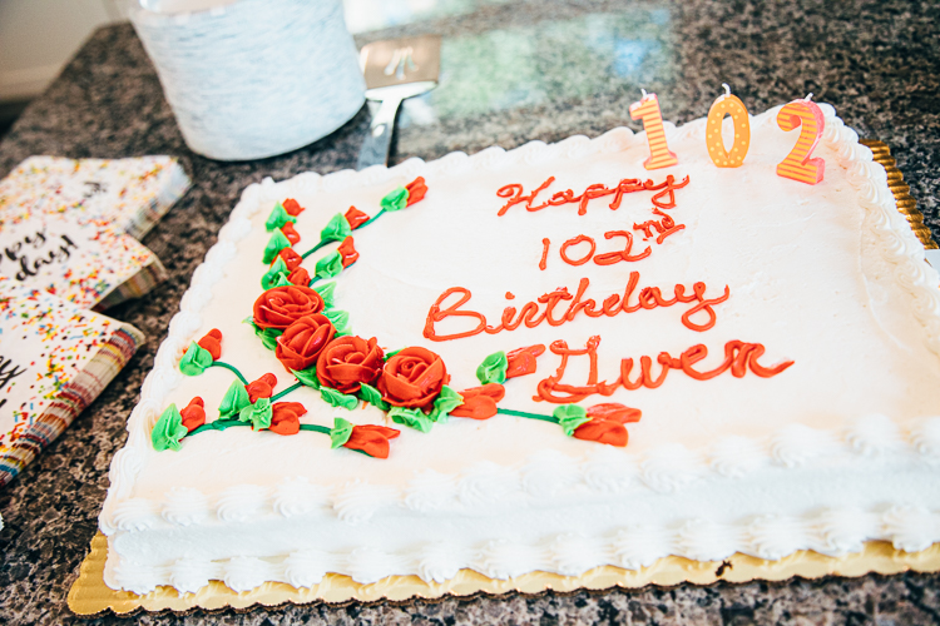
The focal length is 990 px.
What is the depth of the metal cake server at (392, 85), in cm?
84.8
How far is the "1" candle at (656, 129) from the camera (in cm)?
61.6
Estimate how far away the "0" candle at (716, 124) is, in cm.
60.2
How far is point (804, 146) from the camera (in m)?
0.583
